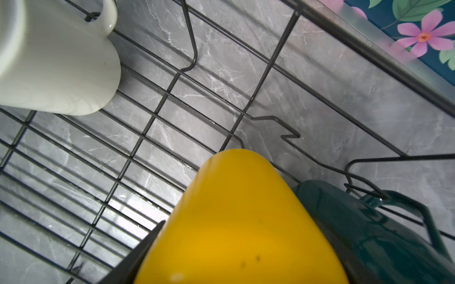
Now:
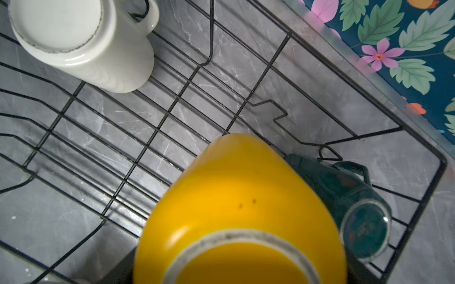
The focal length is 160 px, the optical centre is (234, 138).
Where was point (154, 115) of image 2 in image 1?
[131, 138]
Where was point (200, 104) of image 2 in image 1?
[186, 121]
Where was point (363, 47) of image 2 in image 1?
[400, 26]
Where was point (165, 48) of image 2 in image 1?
[139, 53]
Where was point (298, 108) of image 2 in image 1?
[314, 116]
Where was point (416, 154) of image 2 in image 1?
out of view
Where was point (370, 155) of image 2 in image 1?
[417, 170]
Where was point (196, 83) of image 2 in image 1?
[178, 94]
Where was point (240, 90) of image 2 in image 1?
[237, 98]
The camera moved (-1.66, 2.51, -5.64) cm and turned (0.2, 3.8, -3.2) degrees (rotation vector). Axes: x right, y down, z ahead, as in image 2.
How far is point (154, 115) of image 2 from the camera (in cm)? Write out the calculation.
In image 1: (131, 138)
Lens distortion: small
With the camera's turn undone = (131, 138) rotated by (-0.2, -3.8, 3.2) degrees = (115, 132)
Parallax in x = 115 - 154 = -39 px
Pixels from centre = 115 - 234 = -119 px
Depth = (focal length · move right - pixels from centre · move ahead) / parallax = (160 · (-1.66) - (-119) · (-5.64)) / (-39) = (-265.6 - 671.16) / (-39) = -936.76 / (-39) = 24.0 cm
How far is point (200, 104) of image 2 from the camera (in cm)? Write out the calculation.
In image 1: (186, 121)
Lens distortion: small
With the camera's turn undone = (186, 121) rotated by (-0.2, -3.8, 3.2) degrees = (175, 118)
Parallax in x = 175 - 200 = -25 px
Pixels from centre = 175 - 234 = -59 px
Depth = (focal length · move right - pixels from centre · move ahead) / parallax = (160 · (-1.66) - (-59) · (-5.64)) / (-25) = (-265.6 - 332.76) / (-25) = -598.36 / (-25) = 23.9 cm
